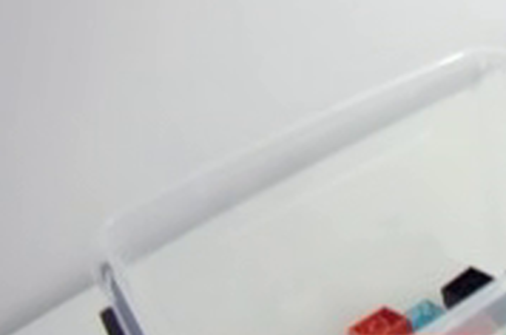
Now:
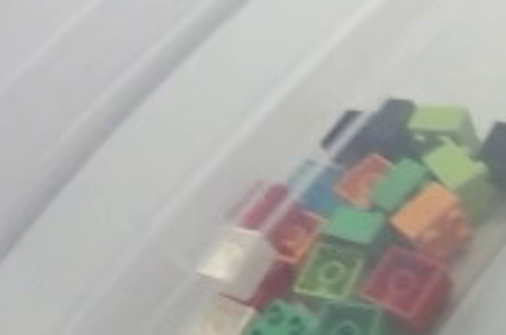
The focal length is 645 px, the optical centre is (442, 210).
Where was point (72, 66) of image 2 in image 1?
[273, 168]
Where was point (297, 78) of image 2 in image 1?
out of view
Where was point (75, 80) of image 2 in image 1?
[272, 180]
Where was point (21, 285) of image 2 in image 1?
[170, 331]
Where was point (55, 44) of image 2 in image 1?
[265, 144]
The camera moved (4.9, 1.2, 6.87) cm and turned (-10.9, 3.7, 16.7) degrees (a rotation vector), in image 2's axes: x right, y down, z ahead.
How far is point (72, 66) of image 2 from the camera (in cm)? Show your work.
In image 1: (273, 168)
Lens distortion: too large to triangulate
Estimated depth ≈ 26.8 cm
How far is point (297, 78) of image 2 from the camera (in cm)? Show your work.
In image 1: out of view, so can't triangulate
Estimated depth ≈ 16.7 cm
